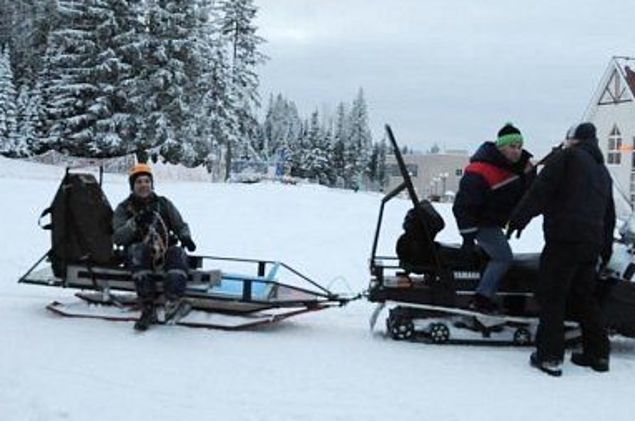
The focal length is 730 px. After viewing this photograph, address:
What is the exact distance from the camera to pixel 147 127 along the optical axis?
3860 cm

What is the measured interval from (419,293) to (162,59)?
33.4 meters

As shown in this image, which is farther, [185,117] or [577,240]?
[185,117]

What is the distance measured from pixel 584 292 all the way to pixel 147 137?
3451cm

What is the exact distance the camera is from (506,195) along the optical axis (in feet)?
21.9

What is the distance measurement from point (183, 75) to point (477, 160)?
33.3m

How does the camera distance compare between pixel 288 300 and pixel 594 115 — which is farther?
pixel 594 115

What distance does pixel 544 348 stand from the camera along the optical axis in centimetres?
596

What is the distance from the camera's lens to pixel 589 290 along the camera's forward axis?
6198 mm

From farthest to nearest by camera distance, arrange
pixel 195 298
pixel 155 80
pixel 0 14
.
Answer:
pixel 0 14 > pixel 155 80 > pixel 195 298

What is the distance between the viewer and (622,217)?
24.7 feet

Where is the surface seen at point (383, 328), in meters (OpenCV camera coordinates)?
(0.66, 1.18, 7.40)

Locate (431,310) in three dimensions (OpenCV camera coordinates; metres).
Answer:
(1.06, 0.93, 6.87)

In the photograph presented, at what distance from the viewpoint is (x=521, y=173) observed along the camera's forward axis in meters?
6.76

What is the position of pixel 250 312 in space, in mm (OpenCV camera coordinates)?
(-652, 978, 7123)

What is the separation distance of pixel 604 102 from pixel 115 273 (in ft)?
129

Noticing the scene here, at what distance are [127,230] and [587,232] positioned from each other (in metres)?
4.19

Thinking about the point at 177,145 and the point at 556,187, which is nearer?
the point at 556,187

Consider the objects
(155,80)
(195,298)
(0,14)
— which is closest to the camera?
(195,298)

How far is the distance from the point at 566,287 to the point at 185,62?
35.5m

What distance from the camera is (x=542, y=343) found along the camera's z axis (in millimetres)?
5984

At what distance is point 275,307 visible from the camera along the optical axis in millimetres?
6945

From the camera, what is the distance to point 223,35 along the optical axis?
43.8 m
